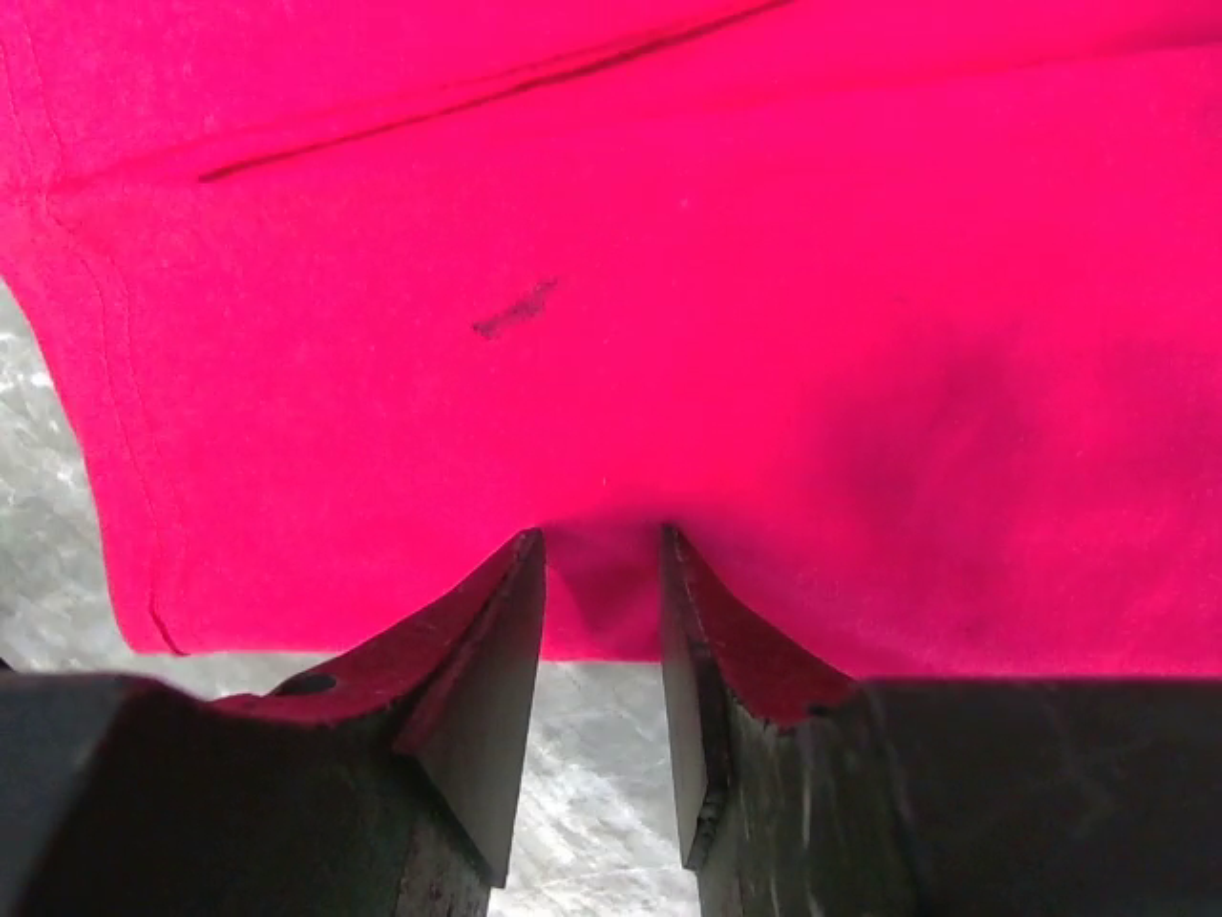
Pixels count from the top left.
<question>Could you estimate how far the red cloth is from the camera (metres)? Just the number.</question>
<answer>0.124</answer>
